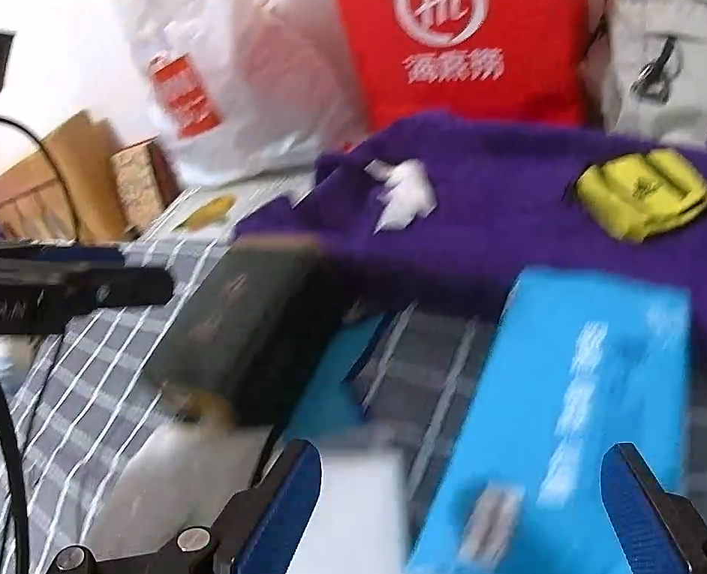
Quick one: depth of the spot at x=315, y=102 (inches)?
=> Estimated at 18.6 inches.
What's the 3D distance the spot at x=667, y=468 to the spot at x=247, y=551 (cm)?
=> Somewhere around 13.7 centimetres.
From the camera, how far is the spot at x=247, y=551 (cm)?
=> Looks like 7.1 centimetres.
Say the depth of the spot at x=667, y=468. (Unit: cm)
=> It's 12.2 centimetres away.
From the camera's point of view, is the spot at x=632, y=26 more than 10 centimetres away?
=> Yes.
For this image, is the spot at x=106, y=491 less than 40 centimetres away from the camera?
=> Yes.
